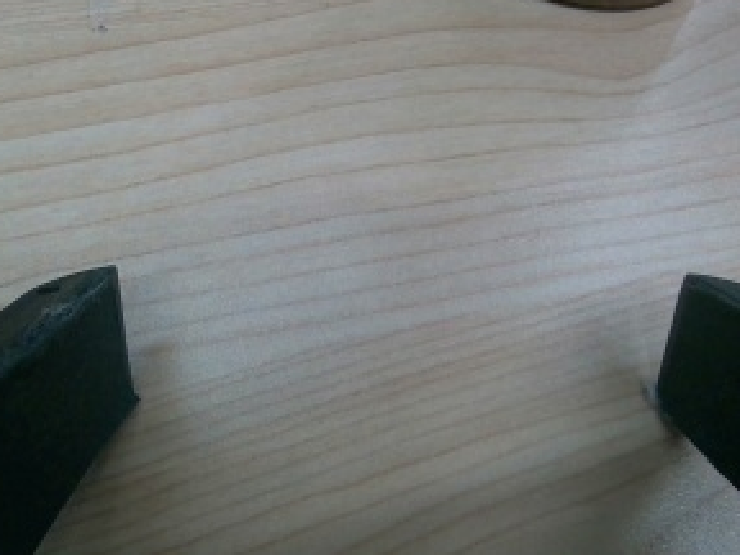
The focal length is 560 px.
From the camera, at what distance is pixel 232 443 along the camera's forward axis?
0.300 feet

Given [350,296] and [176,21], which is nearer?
[350,296]

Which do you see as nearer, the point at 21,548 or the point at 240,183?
the point at 21,548

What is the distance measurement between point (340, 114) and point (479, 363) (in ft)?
0.199

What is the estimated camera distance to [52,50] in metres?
0.124

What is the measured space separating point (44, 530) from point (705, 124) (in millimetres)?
143

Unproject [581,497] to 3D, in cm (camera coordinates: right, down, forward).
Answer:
(3.4, 3.5, 9.1)

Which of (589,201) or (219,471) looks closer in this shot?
(219,471)

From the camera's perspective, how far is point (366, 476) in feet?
0.297

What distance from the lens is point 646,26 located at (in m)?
0.138

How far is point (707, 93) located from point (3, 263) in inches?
6.04

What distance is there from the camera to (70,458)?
0.069 metres

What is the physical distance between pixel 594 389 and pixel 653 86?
75mm

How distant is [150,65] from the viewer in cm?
12.4

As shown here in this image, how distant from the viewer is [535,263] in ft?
0.356

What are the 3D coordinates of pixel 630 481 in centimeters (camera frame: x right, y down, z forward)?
(4.2, 3.3, 9.3)

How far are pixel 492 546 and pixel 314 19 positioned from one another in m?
0.117

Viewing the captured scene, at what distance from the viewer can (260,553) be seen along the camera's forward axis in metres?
0.085

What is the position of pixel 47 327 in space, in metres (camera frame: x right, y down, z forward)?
(-0.039, 0.006, 0.065)

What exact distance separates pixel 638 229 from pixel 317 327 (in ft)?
0.218

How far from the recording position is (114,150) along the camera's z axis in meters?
0.114

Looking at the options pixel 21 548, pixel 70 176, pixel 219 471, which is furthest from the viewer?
pixel 70 176

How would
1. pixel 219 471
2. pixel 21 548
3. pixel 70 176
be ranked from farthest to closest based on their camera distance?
1. pixel 70 176
2. pixel 219 471
3. pixel 21 548
